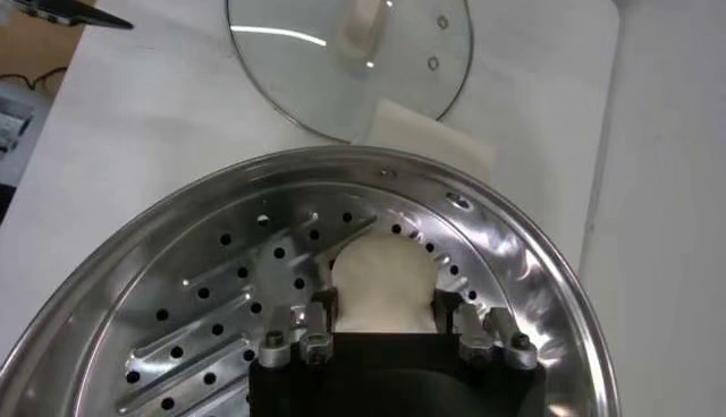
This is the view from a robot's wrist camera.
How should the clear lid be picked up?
Grip it by the knob in the middle and lift it gently, since it looks like glass.

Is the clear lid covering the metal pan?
No, the pan is uncovered.

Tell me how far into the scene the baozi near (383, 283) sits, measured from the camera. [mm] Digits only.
222

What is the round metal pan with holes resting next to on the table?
A clear round lid

